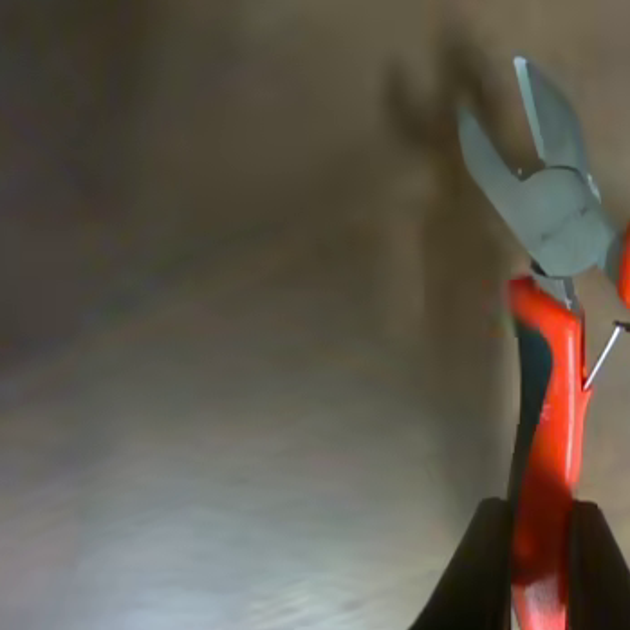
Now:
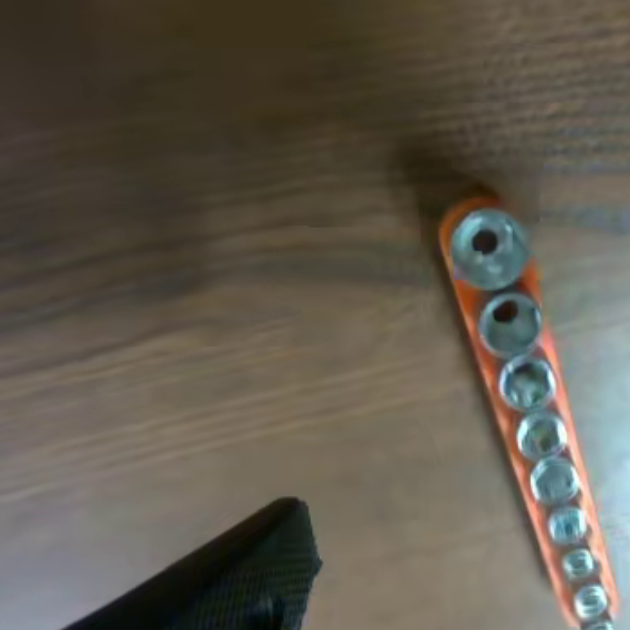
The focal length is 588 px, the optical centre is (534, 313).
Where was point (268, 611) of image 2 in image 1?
on the gripper
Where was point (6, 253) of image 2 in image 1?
[308, 85]
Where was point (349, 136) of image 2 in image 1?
out of view
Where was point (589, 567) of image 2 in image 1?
out of view
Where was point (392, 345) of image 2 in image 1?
out of view
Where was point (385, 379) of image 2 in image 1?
out of view
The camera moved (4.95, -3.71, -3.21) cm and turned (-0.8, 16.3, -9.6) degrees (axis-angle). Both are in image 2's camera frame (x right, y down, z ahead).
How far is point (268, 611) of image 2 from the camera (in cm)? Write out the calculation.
Match in image 1: it moves with the camera, so can't triangulate
Depth ~ 8.1 cm
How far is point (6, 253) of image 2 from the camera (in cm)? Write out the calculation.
Match in image 1: (308, 85)
Lens distortion: too large to triangulate
Depth ~ 11.9 cm
